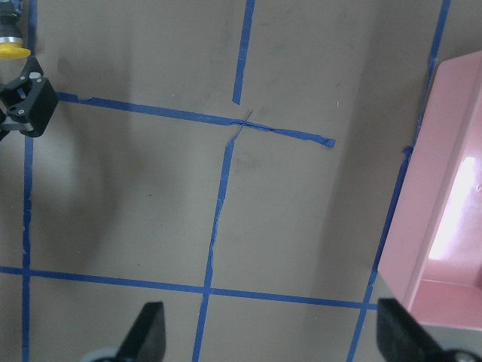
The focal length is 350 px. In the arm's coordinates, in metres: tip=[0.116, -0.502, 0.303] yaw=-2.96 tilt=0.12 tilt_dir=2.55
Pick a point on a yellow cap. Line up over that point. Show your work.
Yellow cap: at (10, 50)
Where the gripper would land: (234, 184)
Offset right in the image ~ -0.237 m
Offset up in the image ~ 0.162 m
Image right, in the arm's axes = (cos(yaw), sin(yaw)) = (cos(-2.96), sin(-2.96)) = (-0.984, -0.181)
Image up, in the arm's axes = (-sin(yaw), cos(yaw)) = (0.181, -0.984)
Move = offset right * image right + offset up * image up = -0.237 * (-0.984, -0.181) + 0.162 * (0.181, -0.984) = (0.263, -0.117) m
New position = tip + move = (0.116, -0.502) + (0.263, -0.117) = (0.379, -0.619) m
Length of the move = sqrt(0.263**2 + (-0.117)**2) = 0.288 m
Already lined up (within 0.02 m)? 0.288 >= 0.02, so no
